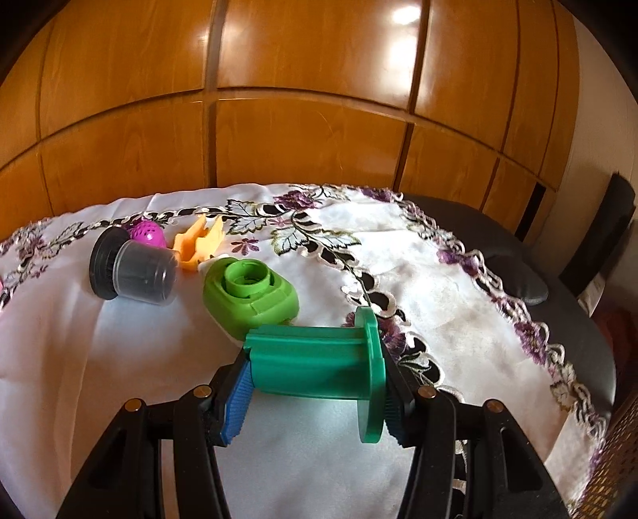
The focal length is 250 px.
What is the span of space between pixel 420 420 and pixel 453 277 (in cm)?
21.1

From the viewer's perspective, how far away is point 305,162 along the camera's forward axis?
0.417m

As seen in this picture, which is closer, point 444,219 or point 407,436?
point 407,436

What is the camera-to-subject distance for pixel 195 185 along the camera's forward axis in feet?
1.250

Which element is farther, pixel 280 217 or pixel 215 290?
pixel 280 217

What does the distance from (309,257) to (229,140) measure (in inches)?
11.13

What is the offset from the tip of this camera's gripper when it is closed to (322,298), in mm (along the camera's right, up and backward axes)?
(6, 22, -60)

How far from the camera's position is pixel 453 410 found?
0.063 metres

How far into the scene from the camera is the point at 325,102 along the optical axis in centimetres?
35.0

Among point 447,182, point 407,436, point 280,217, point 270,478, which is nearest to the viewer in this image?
point 407,436

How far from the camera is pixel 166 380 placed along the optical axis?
11.7cm

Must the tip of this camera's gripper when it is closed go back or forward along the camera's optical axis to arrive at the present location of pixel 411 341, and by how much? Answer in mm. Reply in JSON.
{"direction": "forward", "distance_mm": 30}

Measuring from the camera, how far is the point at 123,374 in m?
0.109

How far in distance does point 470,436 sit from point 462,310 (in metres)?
0.163

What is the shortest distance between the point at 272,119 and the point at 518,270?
47.0 cm

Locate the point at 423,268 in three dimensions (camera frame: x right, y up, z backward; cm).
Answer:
(11.7, 1.2, -24.1)

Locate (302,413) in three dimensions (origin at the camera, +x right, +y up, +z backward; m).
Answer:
(-0.006, -0.072, -0.117)

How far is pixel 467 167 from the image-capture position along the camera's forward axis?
516mm

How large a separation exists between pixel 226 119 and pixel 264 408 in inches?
16.10

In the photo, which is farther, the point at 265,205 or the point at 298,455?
the point at 265,205

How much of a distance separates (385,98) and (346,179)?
0.630ft

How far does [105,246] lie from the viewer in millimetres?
127

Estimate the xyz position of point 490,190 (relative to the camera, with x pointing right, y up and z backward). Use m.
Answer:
(0.566, 0.282, -0.594)

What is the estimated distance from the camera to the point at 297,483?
8.6 cm

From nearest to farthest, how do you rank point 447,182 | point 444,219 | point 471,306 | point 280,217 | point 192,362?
point 192,362 < point 471,306 < point 280,217 < point 444,219 < point 447,182

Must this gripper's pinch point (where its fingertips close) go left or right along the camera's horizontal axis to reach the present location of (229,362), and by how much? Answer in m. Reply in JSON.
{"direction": "left", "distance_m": 0.051}

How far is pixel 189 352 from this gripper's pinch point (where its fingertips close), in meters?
0.080
